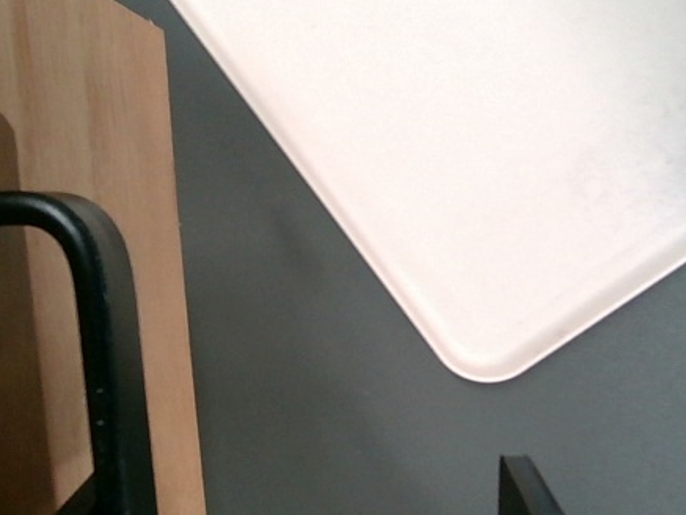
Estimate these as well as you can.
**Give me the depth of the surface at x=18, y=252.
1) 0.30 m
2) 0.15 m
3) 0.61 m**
2

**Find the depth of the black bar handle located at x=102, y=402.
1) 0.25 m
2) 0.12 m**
2

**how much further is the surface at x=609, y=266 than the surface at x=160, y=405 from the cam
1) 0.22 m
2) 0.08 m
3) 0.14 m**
3

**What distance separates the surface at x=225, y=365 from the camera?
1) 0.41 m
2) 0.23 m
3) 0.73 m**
1

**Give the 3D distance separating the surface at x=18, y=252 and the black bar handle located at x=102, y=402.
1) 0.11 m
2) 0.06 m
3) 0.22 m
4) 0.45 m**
2

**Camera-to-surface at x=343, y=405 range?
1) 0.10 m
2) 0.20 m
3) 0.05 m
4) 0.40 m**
4

